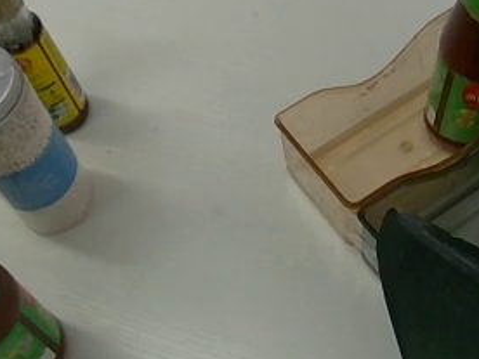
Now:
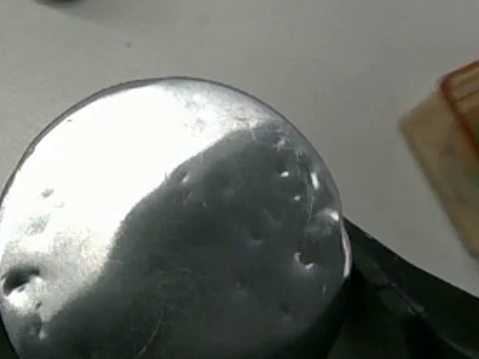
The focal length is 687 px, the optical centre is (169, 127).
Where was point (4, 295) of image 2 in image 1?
moved
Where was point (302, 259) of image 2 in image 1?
moved
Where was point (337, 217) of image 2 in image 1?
moved
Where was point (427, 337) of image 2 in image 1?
on the gripper
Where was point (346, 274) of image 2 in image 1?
on the gripper
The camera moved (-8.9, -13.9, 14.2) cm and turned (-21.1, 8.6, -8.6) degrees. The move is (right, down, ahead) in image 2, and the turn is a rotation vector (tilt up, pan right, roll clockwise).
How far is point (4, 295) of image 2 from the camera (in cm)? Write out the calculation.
Match in image 1: it moved, so can't triangulate
Estimated depth: about 10.3 cm
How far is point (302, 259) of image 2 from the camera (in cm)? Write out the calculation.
Match in image 1: it moved, so can't triangulate
Estimated depth: about 10.3 cm
